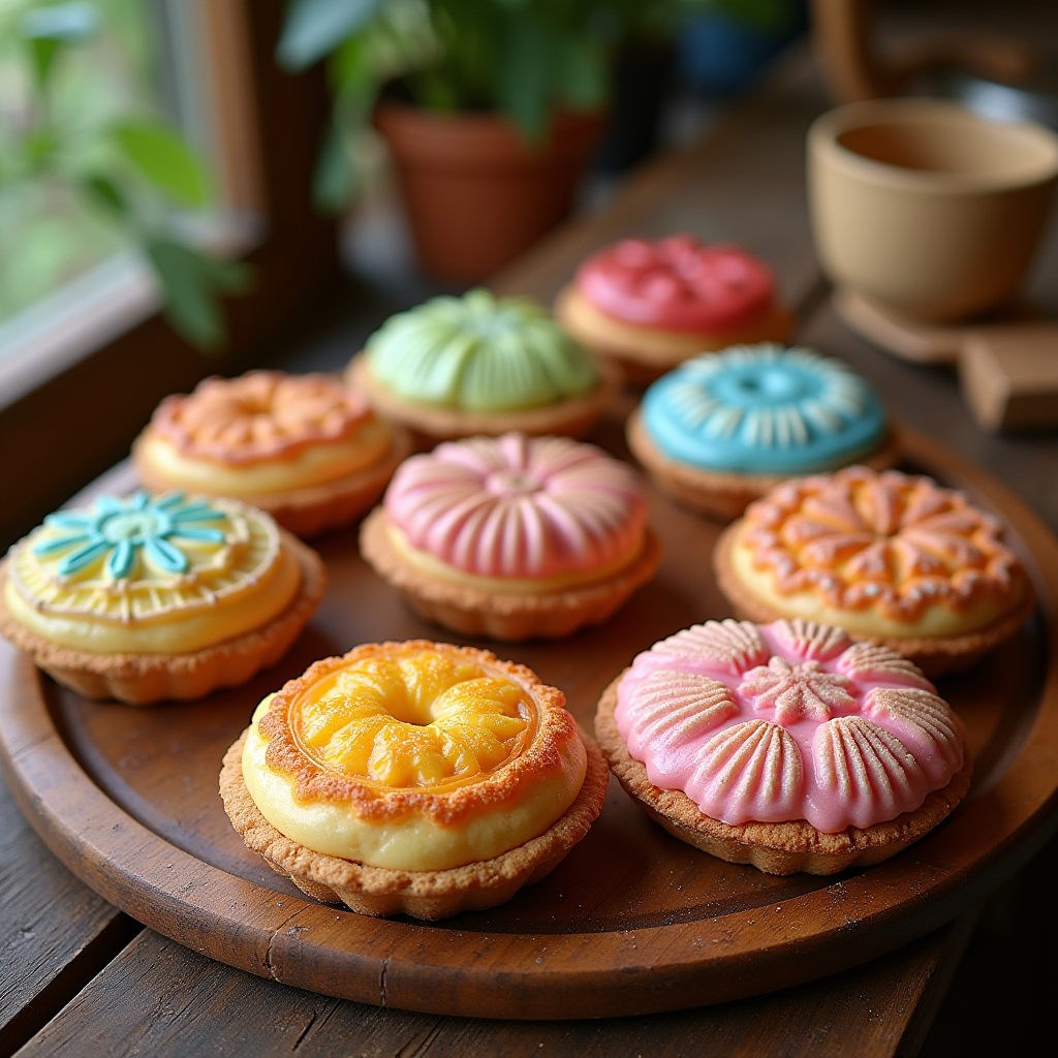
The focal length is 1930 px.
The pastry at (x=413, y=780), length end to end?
~83 mm
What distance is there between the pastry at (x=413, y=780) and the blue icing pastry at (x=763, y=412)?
~186 mm
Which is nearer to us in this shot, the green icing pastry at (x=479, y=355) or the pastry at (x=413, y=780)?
The pastry
